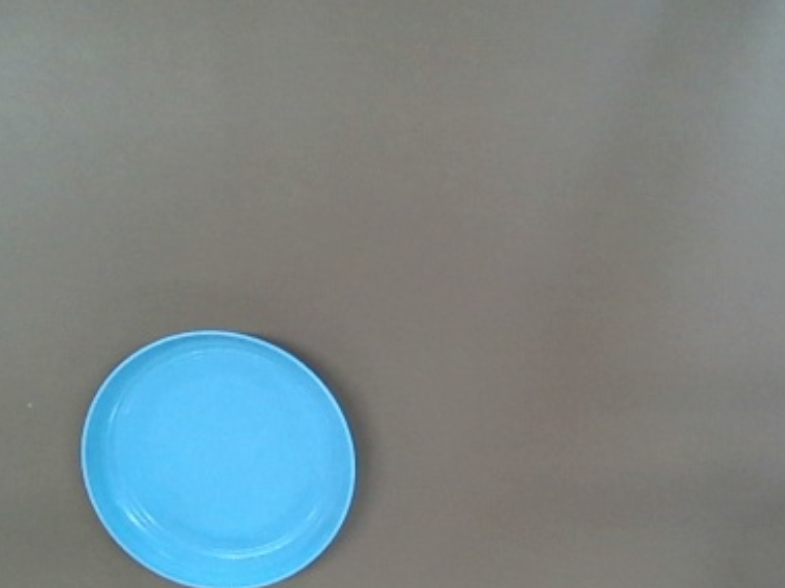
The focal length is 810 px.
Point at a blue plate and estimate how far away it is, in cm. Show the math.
Pixel: (219, 449)
Endpoints: (122, 364), (315, 558)
Size in the image = √((315 - 122)² + (558 - 364)²) = 274 px
Actual size ≈ 20.0 cm
Distance from the camera = focal length · actual size / size in the image = 810 · 20.0 / 274 = 59.1 cm
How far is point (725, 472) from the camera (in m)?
0.61
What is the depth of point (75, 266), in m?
0.57
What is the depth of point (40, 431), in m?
0.60
